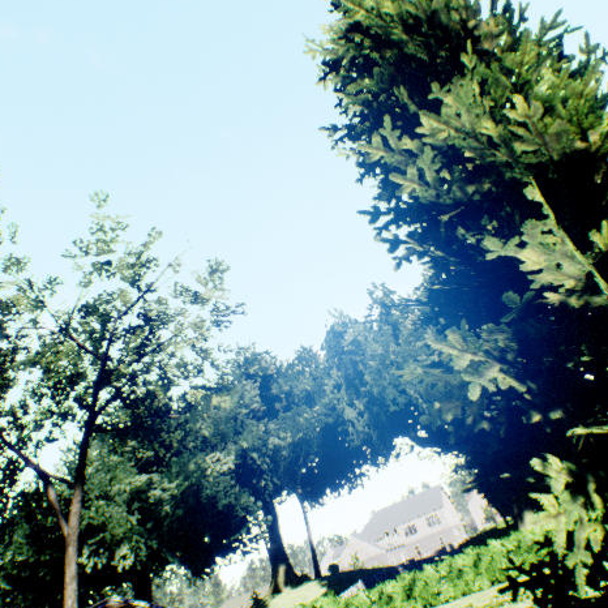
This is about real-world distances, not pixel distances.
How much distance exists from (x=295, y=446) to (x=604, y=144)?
4678cm

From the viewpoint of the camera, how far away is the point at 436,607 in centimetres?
2168

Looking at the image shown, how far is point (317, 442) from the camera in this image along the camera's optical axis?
4661 centimetres

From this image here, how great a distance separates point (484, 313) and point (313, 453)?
49.8 m

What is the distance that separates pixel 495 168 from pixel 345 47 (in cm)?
814

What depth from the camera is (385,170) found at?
10.3m

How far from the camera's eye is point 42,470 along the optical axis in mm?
20440

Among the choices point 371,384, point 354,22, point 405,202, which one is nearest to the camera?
point 405,202

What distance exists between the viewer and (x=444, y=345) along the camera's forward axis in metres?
6.38

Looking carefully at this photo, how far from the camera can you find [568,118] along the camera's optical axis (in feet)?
26.5

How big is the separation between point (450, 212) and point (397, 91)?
4.22 meters

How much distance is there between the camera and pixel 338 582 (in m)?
45.3

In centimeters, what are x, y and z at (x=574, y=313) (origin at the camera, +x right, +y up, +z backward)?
(582, -22, -851)

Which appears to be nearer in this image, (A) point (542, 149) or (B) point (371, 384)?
(A) point (542, 149)

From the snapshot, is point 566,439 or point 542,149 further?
point 542,149

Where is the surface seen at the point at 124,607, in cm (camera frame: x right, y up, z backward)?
(-1197, -2052, -2870)

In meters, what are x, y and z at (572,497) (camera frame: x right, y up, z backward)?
(3.58, -2.58, -5.23)

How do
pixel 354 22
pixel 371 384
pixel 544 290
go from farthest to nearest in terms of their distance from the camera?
pixel 371 384 → pixel 354 22 → pixel 544 290

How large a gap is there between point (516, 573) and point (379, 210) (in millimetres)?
21010

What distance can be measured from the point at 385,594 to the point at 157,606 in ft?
55.9

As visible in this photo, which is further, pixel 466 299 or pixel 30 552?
pixel 30 552

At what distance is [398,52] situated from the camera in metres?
11.3

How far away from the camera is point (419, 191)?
9.09 meters
